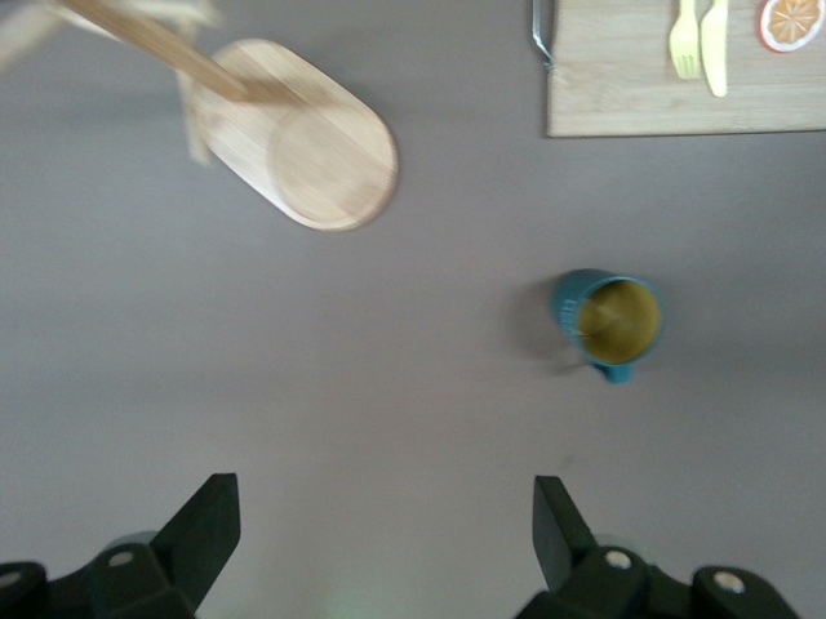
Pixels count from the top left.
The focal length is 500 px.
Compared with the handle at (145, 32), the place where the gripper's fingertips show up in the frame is lower.
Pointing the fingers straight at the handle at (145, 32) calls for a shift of 6.7 in left and 9.2 in up.
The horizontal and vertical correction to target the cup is 8.4 in right and 1.3 in up.
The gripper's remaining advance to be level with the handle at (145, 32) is 7.3 in.
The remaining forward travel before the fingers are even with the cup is 14.5 in.
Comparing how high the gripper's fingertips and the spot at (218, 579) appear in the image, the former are higher.
